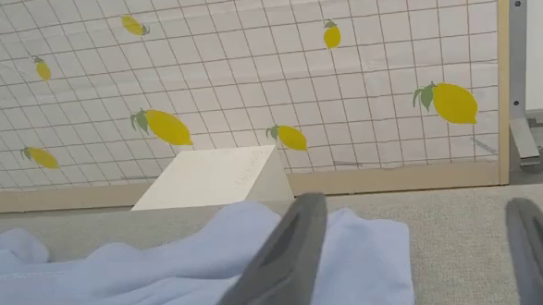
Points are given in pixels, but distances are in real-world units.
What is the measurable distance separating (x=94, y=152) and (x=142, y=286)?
0.766 m

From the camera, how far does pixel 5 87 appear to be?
1.028 metres

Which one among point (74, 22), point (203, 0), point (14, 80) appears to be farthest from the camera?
point (14, 80)

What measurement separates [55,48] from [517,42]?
0.840 m

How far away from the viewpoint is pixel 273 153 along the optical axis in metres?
0.890

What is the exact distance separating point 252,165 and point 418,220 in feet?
1.825

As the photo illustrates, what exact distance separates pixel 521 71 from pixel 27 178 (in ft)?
3.562

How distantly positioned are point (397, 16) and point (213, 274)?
513 mm

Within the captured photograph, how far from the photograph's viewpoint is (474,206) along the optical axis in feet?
1.047

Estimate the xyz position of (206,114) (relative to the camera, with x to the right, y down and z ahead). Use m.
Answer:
(-0.113, -0.070, 0.914)

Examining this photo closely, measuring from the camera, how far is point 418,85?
739mm

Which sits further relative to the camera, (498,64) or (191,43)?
(191,43)

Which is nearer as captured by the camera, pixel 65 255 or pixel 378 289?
pixel 378 289

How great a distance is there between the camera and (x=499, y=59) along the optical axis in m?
0.668

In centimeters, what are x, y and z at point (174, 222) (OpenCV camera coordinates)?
(-7.8, 6.0, 41.9)

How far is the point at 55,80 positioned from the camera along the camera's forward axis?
0.980 metres

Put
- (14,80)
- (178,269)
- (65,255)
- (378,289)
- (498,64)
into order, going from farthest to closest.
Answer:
(14,80) → (498,64) → (65,255) → (178,269) → (378,289)

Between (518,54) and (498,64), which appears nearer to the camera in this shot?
(498,64)

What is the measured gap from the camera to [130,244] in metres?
0.404

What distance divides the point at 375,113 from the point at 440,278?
55.0 cm

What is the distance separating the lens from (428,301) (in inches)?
10.20

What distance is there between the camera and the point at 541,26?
2.505 feet

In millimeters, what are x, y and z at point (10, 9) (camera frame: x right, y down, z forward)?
(-433, -244, 917)
